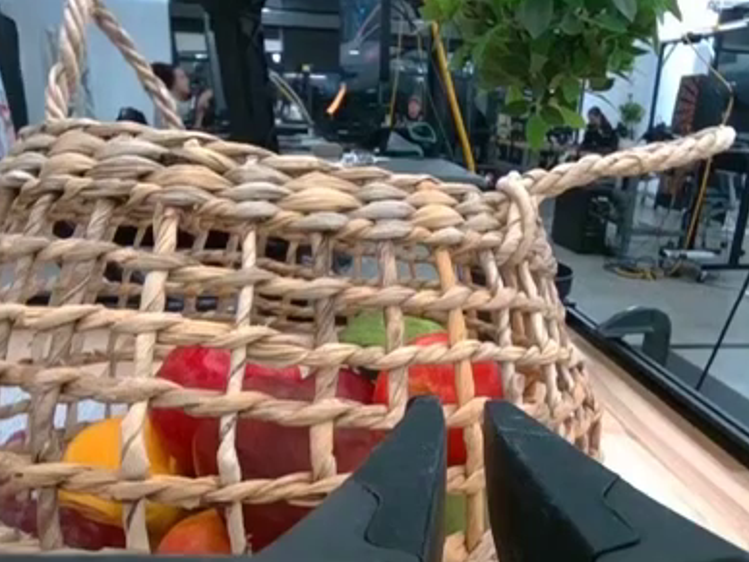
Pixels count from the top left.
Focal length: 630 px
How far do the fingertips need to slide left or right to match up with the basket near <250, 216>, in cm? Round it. 6 cm left.
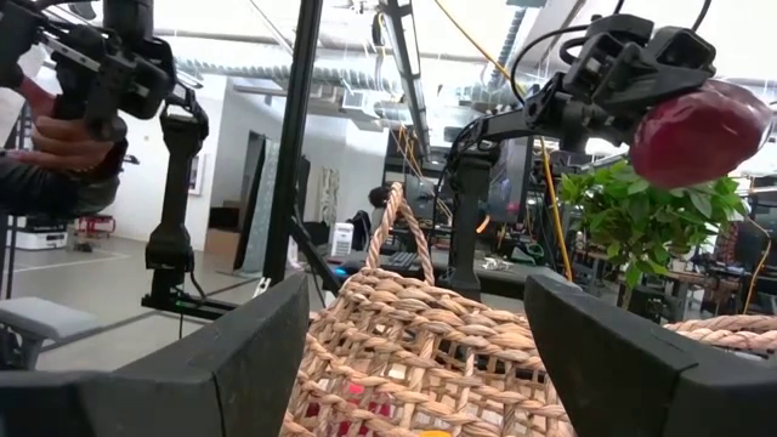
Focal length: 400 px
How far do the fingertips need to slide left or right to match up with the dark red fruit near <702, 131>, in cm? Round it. 24 cm right.
